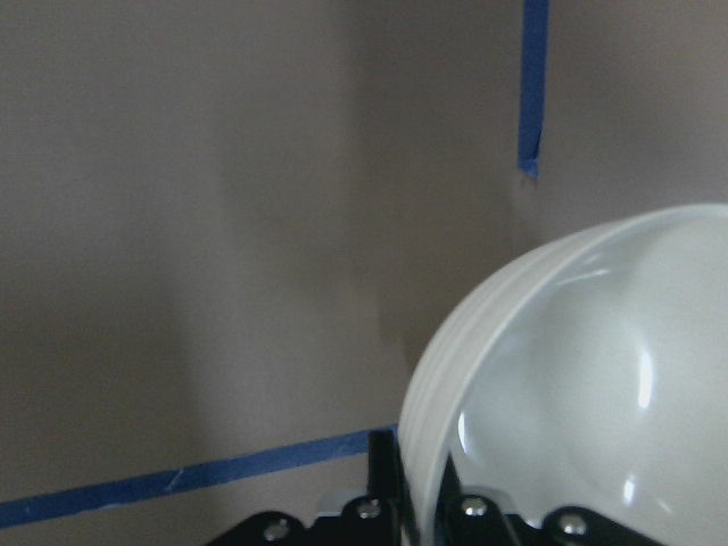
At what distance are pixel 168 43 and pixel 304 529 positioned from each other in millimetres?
143

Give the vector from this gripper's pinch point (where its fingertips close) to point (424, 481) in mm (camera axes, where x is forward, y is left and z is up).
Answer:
(-33, -1, 8)

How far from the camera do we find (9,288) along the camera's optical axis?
165 millimetres

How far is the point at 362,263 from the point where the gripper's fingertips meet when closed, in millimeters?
70

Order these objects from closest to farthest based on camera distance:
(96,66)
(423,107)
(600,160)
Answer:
1. (96,66)
2. (423,107)
3. (600,160)

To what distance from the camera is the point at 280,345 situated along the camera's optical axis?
189 mm

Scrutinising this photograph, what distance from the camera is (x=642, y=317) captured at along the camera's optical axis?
0.180 metres

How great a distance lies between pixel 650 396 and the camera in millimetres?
189

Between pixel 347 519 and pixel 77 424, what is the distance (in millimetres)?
115

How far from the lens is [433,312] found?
7.90 inches

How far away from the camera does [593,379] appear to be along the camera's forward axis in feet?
0.626

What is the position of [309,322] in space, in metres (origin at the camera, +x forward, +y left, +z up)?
(0.190, 0.021, -0.017)

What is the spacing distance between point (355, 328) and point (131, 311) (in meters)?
0.077

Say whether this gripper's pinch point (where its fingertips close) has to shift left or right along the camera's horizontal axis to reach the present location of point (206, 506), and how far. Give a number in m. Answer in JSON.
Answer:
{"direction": "left", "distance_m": 0.071}

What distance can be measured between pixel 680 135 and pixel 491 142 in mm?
83

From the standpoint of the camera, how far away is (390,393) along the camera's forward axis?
203 mm

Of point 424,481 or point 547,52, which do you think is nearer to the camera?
point 424,481

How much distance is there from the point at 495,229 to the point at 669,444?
9.8 cm

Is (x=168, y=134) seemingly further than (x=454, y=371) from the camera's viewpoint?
Yes

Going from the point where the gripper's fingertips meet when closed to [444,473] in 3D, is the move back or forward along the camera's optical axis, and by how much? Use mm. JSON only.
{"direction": "back", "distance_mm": 31}

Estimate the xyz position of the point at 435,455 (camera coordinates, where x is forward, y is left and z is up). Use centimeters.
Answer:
(12.6, -1.6, -4.3)

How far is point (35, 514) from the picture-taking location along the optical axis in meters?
0.179

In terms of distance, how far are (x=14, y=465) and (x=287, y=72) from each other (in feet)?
0.520

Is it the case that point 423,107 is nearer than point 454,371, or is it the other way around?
point 454,371

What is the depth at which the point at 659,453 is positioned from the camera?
188 mm

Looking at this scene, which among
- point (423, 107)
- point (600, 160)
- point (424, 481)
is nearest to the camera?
point (424, 481)

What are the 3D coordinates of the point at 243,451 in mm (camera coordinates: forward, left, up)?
(193, 45, -64)
